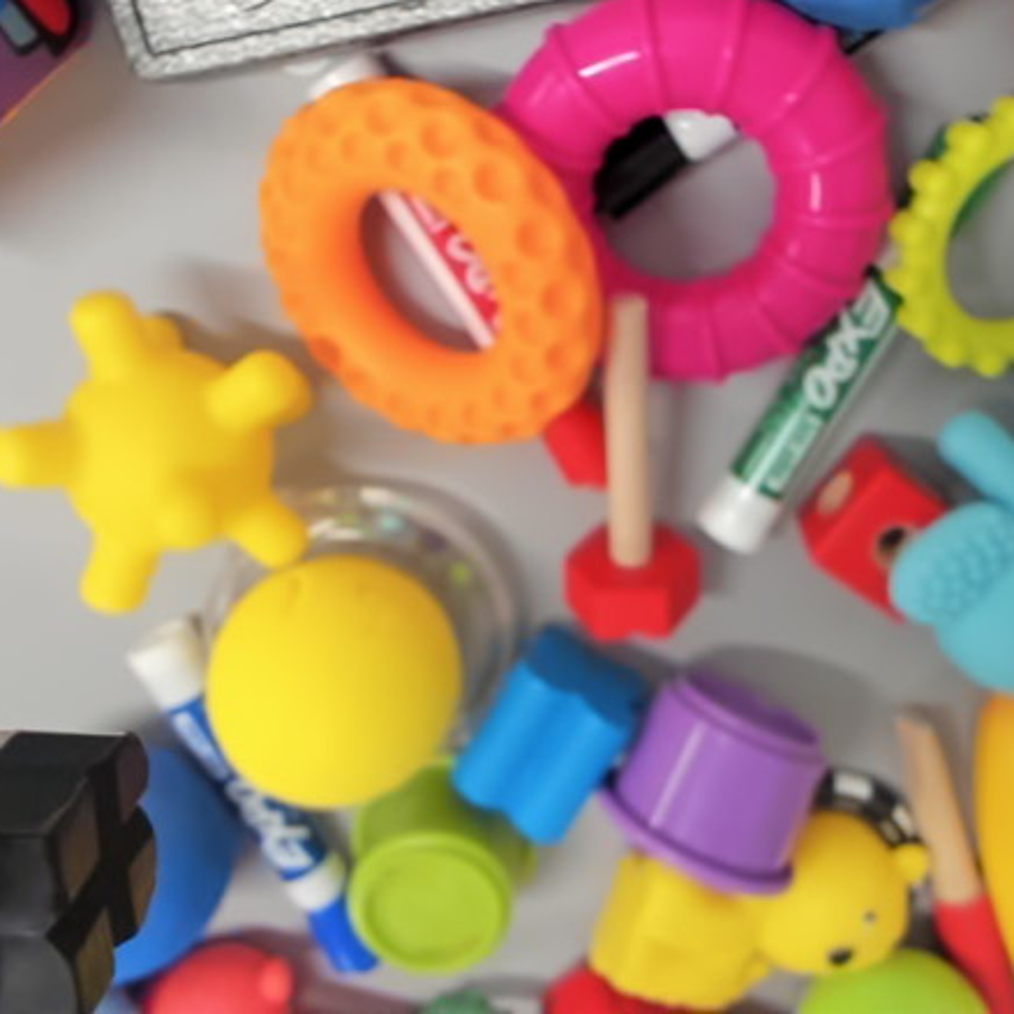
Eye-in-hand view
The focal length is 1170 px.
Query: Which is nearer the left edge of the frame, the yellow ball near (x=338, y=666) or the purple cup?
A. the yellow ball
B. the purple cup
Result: A
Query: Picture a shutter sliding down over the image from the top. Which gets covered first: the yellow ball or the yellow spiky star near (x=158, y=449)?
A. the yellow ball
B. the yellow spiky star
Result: B
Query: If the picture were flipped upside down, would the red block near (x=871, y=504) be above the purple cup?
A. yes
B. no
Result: B
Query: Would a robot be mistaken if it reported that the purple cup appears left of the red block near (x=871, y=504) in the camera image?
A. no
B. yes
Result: A
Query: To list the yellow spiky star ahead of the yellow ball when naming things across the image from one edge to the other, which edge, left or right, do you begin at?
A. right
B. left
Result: B
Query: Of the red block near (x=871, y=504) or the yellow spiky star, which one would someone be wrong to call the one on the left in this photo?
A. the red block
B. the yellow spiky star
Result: A
